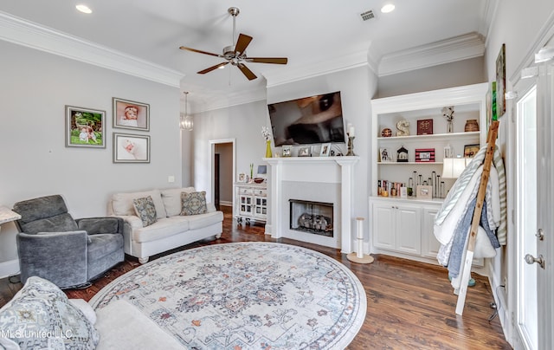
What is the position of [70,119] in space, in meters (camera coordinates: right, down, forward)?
(-2.94, -0.80, 3.71)

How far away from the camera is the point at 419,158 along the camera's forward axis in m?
3.96

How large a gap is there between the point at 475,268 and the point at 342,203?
6.05 feet

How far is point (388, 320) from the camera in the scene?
2.27 metres

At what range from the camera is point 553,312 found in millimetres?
1180

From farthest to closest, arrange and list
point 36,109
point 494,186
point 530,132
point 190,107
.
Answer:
point 190,107 > point 36,109 > point 494,186 > point 530,132

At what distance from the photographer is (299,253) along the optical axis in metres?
3.92

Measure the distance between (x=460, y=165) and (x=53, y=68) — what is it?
5474 mm

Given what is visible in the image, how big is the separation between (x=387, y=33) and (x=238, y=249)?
147 inches

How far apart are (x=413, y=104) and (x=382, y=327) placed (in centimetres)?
300

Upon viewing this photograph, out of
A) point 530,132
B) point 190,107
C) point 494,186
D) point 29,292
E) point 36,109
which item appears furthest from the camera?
point 190,107

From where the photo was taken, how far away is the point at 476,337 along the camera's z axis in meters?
2.04

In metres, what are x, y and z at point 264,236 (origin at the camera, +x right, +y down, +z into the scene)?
(-0.24, 1.16, 4.89)

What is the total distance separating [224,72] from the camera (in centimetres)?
493

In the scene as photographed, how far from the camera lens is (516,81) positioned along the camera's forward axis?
1838 mm

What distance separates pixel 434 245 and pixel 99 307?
3937 mm

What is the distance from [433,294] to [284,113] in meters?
3.40

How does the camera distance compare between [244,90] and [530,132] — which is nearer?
[530,132]

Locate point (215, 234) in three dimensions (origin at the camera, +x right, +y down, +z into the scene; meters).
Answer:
(-1.09, 1.06, 4.64)

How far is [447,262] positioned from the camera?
2514 mm

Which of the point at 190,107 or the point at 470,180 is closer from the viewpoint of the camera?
the point at 470,180

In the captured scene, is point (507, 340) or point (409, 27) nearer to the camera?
point (507, 340)

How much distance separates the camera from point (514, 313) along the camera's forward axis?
1920 mm
